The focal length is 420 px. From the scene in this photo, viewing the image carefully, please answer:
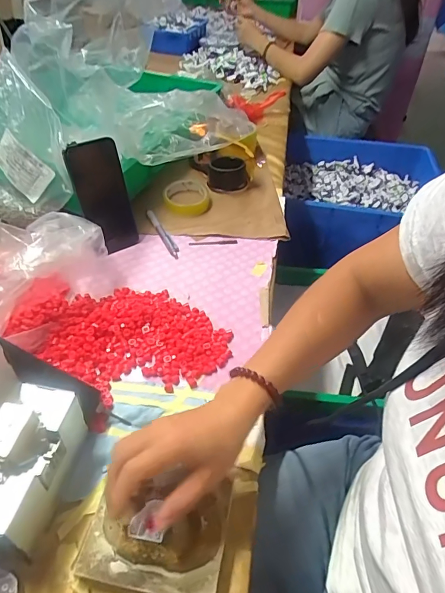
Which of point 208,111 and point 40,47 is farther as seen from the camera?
point 208,111

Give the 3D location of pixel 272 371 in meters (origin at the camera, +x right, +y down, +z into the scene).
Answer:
(0.045, 0.068, 0.376)

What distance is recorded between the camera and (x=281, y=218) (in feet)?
2.445

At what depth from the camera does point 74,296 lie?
1.897ft

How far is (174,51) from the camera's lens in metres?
1.868

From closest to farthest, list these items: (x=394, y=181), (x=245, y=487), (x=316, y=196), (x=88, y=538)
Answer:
1. (x=88, y=538)
2. (x=245, y=487)
3. (x=316, y=196)
4. (x=394, y=181)

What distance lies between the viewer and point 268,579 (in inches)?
16.97

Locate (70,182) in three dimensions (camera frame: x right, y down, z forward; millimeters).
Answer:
(-230, -173, 636)

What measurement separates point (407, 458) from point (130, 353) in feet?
1.158

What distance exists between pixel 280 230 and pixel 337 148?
1.001m

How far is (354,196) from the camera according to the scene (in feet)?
4.474

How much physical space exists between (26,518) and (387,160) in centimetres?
158.3

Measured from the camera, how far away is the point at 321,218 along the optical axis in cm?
117.7

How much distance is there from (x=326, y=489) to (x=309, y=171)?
4.004ft

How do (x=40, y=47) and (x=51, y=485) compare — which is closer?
(x=51, y=485)

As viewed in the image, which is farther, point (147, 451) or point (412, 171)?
point (412, 171)

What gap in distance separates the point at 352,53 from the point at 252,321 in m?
1.356

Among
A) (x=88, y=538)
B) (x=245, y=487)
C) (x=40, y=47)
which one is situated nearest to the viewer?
(x=88, y=538)

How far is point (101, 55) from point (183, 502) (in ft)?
2.166

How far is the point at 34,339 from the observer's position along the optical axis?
0.500 m

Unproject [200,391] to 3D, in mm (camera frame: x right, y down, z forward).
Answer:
(-26, 109, 483)

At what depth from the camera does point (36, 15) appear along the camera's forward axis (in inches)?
23.70

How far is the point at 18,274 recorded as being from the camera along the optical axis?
0.485 meters
